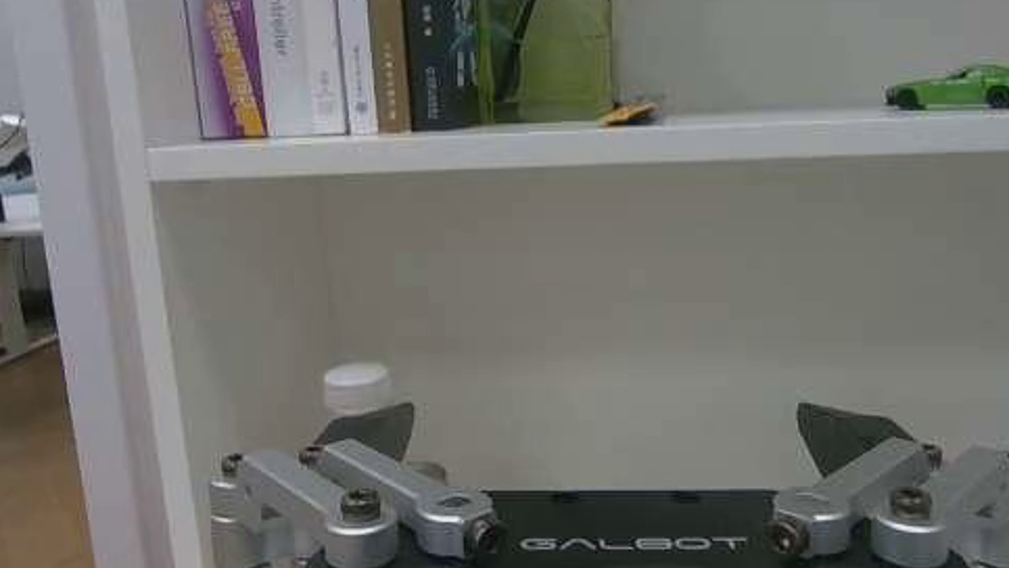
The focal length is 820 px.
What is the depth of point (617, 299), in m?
0.687
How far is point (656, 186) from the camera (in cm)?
66.7
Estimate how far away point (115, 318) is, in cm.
73.8
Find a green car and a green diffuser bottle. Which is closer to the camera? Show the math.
Green car: at (976, 84), depth ≈ 46.1 cm
Green diffuser bottle: at (546, 21), depth ≈ 52.9 cm
Compare the depths: 46.1 < 52.9
Answer: green car
